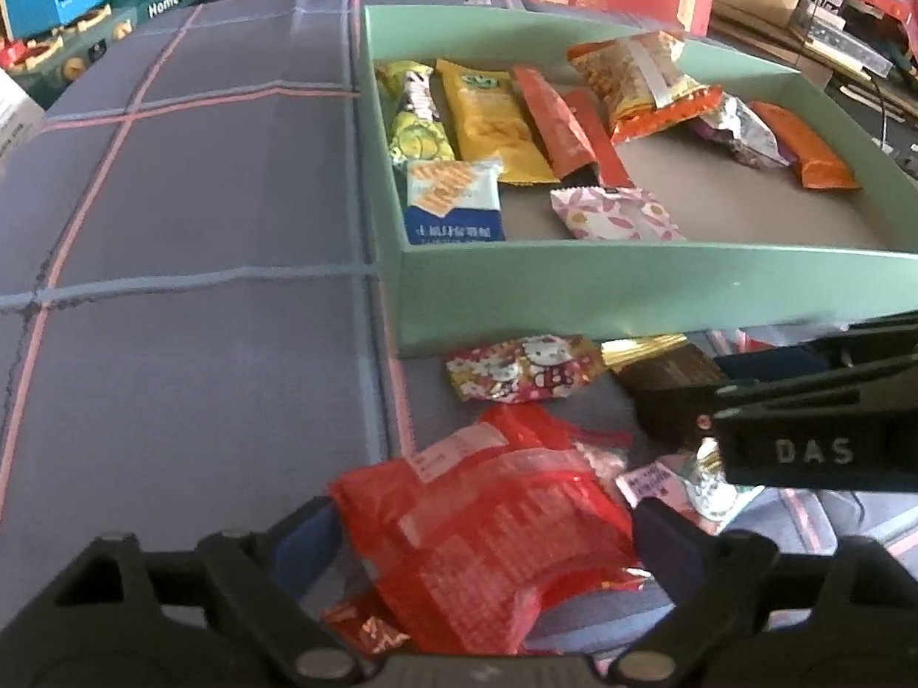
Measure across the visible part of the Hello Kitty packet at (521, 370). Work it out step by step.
Real size: about 6.0 cm
Opposite edges: (450, 380), (603, 360)
Size in the image = sqrt((603 - 450)^2 + (380 - 360)^2) = 154 px
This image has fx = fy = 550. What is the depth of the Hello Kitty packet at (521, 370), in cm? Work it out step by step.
Distance = focal length * real size / size in the image = 550 * 6.0 / 154 = 21.4 cm
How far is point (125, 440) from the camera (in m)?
0.169
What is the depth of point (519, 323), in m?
0.208
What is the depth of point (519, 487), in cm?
14.7
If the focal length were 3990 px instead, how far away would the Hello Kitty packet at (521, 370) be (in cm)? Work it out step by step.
Distance = focal length * real size / size in the image = 3990 * 6.0 / 154 = 155.5 cm
